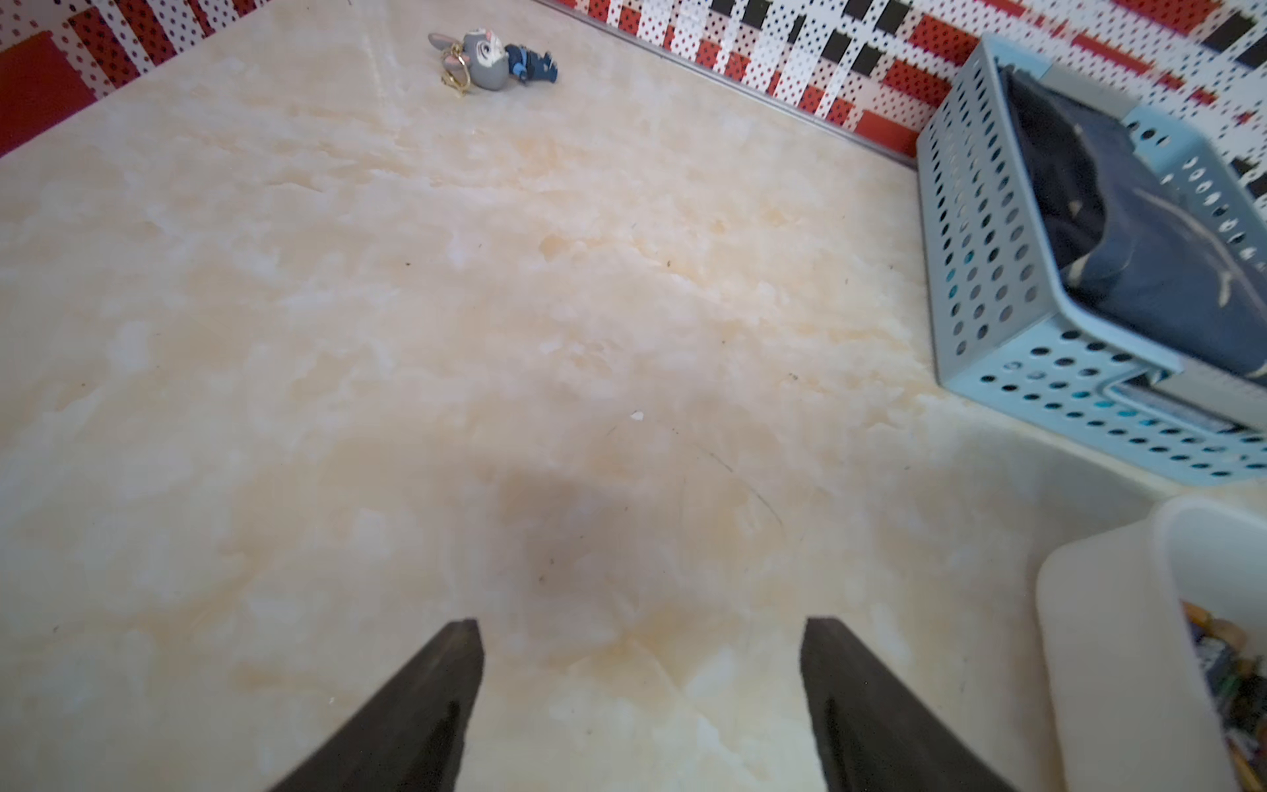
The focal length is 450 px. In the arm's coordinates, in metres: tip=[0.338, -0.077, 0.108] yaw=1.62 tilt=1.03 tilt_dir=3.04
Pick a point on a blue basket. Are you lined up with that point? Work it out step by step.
Blue basket: at (1031, 356)
Where the gripper would land, going straight down: (580, 659)
Gap right in the image ≈ 0.227 m
Gap up in the image ≈ 0.132 m
Image right, in the arm's axes = (cos(yaw), sin(yaw)) = (cos(1.62), sin(1.62)) = (-0.049, 0.999)
Image up, in the arm's axes = (-sin(yaw), cos(yaw)) = (-0.999, -0.049)
Move = gap right * image right + gap up * image up = 0.227 * (-0.049, 0.999) + 0.132 * (-0.999, -0.049) = (-0.143, 0.220) m
New position = tip + move = (0.338, -0.077) + (-0.143, 0.220) = (0.195, 0.143) m
Distance to move = sqrt((-0.143)^2 + 0.220^2) = 0.262 m
Lined up (within 0.02 m)? 0.262 >= 0.02, so no
